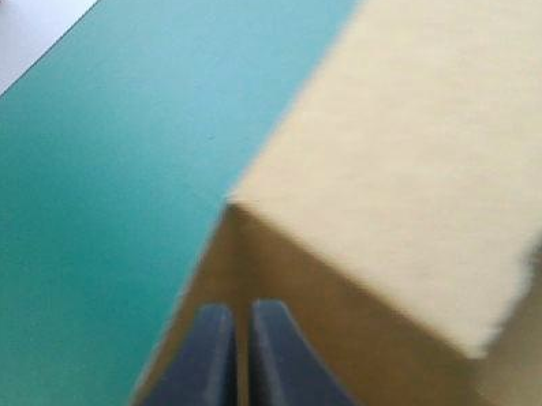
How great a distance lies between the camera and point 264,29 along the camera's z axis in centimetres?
49.5

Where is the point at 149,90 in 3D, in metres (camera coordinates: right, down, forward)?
(-0.092, -0.086, 0.506)

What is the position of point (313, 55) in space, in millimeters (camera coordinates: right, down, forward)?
(30, -104, 473)

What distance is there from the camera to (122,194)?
47.8 centimetres

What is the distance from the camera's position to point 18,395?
44.0 centimetres

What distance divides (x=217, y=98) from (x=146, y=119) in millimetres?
57

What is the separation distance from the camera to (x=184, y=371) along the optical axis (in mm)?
92

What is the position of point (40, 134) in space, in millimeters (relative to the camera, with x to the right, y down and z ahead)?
(-182, -54, 522)

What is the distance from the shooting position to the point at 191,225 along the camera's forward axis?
452 millimetres

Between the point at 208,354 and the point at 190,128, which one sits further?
the point at 190,128

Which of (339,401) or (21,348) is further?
(21,348)

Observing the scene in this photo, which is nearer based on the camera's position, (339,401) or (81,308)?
(339,401)

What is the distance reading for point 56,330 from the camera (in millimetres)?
451

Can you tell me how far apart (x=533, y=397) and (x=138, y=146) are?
29.9 centimetres

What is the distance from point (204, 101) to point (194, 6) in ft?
0.296

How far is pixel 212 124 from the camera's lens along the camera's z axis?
1.564ft

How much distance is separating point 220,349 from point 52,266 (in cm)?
40.1

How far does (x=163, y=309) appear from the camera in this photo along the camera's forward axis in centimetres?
43.4

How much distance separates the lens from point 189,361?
0.095 meters

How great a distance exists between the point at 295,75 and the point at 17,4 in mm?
1419

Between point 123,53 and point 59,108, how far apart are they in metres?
0.067
